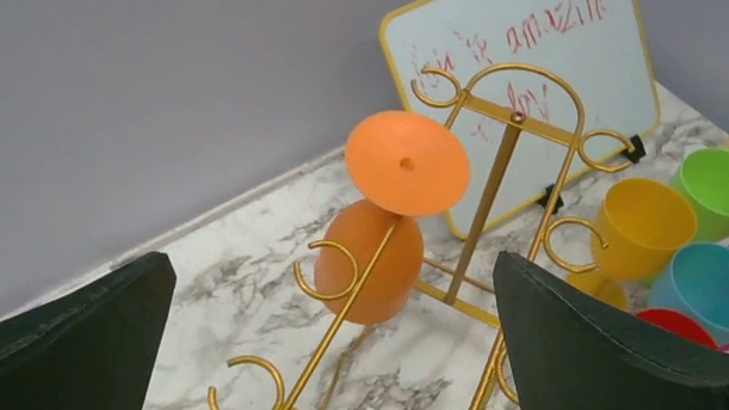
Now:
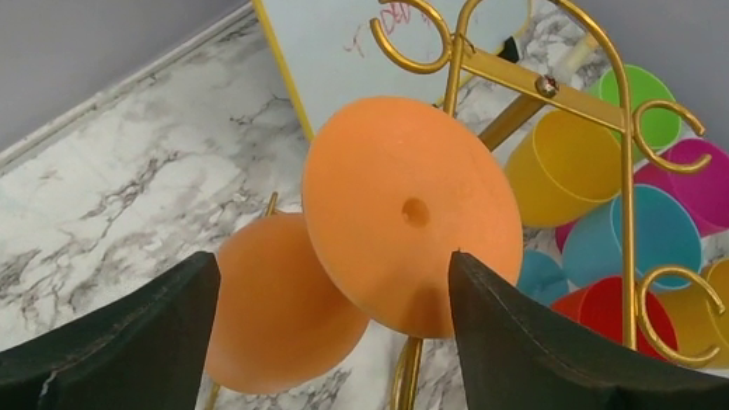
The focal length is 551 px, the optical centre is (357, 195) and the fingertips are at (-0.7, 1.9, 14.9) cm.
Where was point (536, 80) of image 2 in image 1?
[511, 113]
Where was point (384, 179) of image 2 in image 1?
[393, 148]
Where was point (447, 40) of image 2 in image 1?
[457, 93]
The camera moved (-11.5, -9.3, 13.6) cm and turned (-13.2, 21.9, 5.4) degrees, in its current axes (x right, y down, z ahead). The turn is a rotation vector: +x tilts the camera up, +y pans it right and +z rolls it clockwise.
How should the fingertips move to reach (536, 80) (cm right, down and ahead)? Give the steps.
Match in image 1: (511, 113)
Lens distortion: small
Corrected for the turn = (511, 113) rotated by (13.2, -21.9, -5.4) degrees = (284, -25)
Parallax in x = 284 - 536 = -252 px
Pixels from centre = 284 - 357 = -73 px
Depth = (focal length * move right - pixels from centre * move ahead) / parallax = (551 * (-11.5) - (-73) * 13.6) / (-252) = (-6336.5 - (-992.8)) / (-252) = -5343.7 / (-252) = 21.2 cm
Right of the camera = (x - centre x) * depth / focal length = (536 - 357) * 21.2 / 551 = 6.9 cm
Down from the camera = (y - centre y) * depth / focal length = (80 - 195) * 21.2 / 551 = -4.4 cm
Offset = (right, down, depth) - fingertips = (6.9, -4.4, 21.2) - (-0.7, 1.9, 14.9) = (7.6, -6.3, 6.3) cm
Between the fingers? no
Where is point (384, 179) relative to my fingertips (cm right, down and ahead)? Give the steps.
Match in image 1: (393, 148)
Lens distortion: small
Corrected for the turn = (393, 148) rotated by (13.2, -21.9, -5.4) degrees = (160, 15)
Parallax in x = 160 - 384 = -224 px
Pixels from centre = 160 - 357 = -197 px
Depth = (focal length * move right - pixels from centre * move ahead) / parallax = (551 * (-11.5) - (-197) * 13.6) / (-224) = (-6336.5 - (-2679.2)) / (-224) = -3657.3 / (-224) = 16.3 cm
Right of the camera = (x - centre x) * depth / focal length = (384 - 357) * 16.3 / 551 = 0.8 cm
Down from the camera = (y - centre y) * depth / focal length = (179 - 195) * 16.3 / 551 = -0.5 cm
Offset = (right, down, depth) - fingertips = (0.8, -0.5, 16.3) - (-0.7, 1.9, 14.9) = (1.5, -2.4, 1.4) cm
Between the fingers? no
